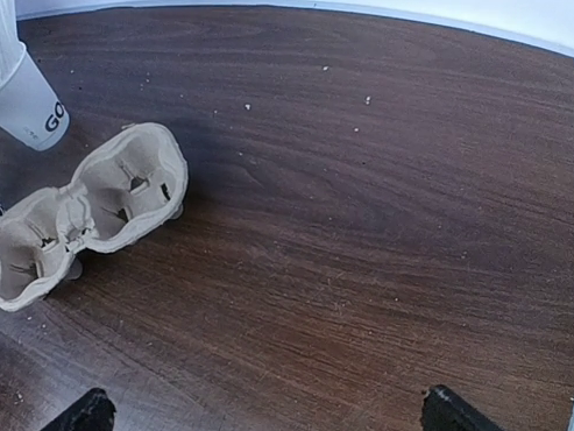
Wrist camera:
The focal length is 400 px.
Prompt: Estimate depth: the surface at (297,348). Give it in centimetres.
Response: I'd say 26.6 centimetres.

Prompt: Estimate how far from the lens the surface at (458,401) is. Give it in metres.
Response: It's roughly 0.083 metres from the lens.

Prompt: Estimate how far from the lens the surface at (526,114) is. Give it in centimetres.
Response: It's about 31.4 centimetres away.

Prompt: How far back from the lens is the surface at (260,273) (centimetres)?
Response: Estimated at 29.4 centimetres.

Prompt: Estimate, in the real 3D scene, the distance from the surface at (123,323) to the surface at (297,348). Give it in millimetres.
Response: I'd say 141 millimetres.

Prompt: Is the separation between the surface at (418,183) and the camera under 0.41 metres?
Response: yes

